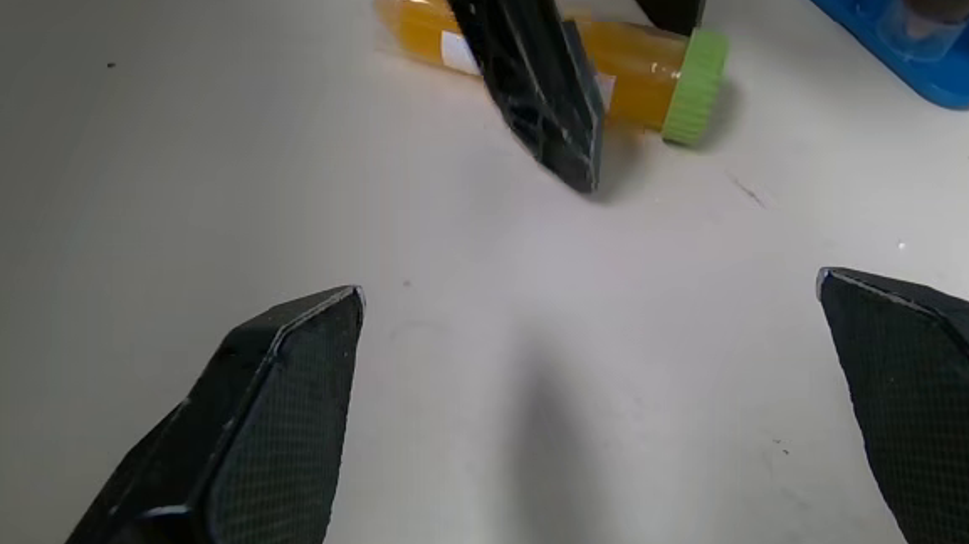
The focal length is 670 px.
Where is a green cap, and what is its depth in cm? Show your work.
Pixel: (707, 49)
Edges: (680, 142), (714, 32)
Size in the image = √((714 - 680)² + (142 - 32)²) = 115 px
True size ≈ 3.5 cm
Distance = focal length × true size / size in the image = 670 × 3.5 / 115 = 20.4 cm
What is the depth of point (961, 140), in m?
0.229
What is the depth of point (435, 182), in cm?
19.6
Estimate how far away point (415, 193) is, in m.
0.193
